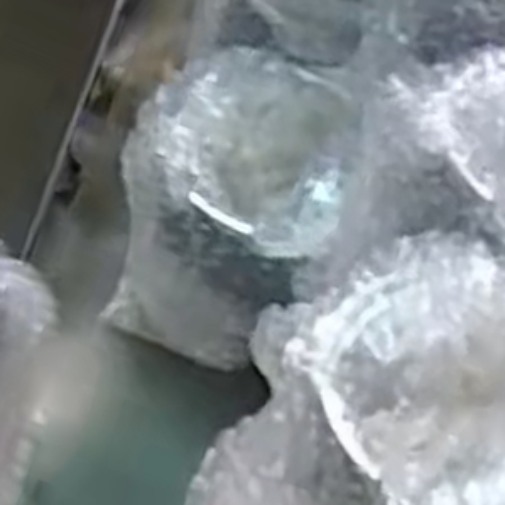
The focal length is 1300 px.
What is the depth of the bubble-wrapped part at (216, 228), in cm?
63.0
